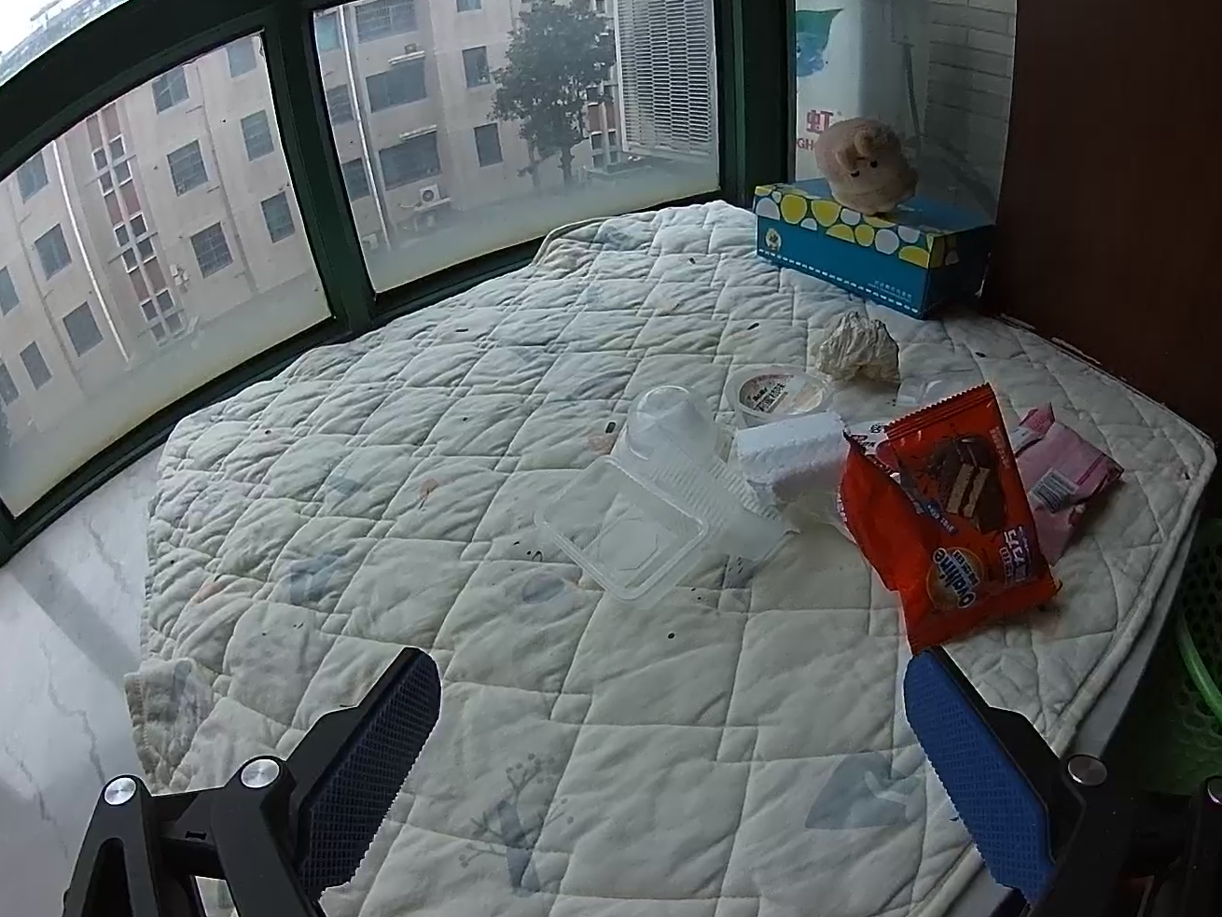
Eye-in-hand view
more distant of the quilted white mat at (501,742) / the small round tub at (775,396) - the small round tub
camera range to the crumpled tissue at (860,352) - 15.5 inches
the white foam block at (789,458) est. width - 2.3 inches
farther of the blue tissue box at (874,248) and the plush toy at (863,164) - the blue tissue box
farther from lens, the orange snack bag at (952,515) or the pink wrapper at (1064,478) - the pink wrapper
